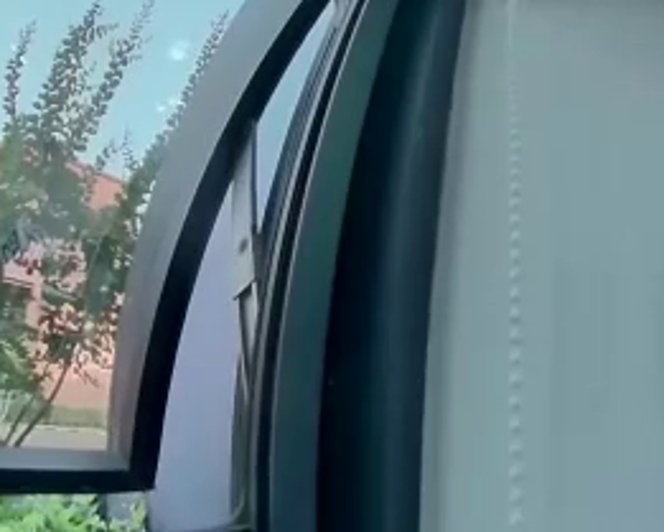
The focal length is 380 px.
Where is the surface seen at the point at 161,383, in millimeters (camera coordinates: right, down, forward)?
(-162, 97, 368)

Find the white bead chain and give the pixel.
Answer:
[515, 255]

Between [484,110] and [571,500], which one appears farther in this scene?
[484,110]

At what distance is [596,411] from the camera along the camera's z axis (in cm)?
14.7

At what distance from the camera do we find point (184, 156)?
401 mm

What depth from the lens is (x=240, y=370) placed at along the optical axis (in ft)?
0.93

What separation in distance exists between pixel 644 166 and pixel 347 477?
0.25 m

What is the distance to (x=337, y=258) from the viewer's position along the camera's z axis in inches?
10.67

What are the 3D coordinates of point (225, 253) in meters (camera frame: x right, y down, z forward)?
(-0.092, -0.012, 0.366)

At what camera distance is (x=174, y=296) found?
377 millimetres

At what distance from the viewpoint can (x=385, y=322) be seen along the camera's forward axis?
227mm

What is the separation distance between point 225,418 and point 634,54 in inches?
15.78

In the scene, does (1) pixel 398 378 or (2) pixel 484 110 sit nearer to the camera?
(1) pixel 398 378

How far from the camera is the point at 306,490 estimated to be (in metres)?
0.19

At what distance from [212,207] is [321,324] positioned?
21.5cm

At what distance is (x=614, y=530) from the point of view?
0.12m

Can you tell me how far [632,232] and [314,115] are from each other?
21.4 cm
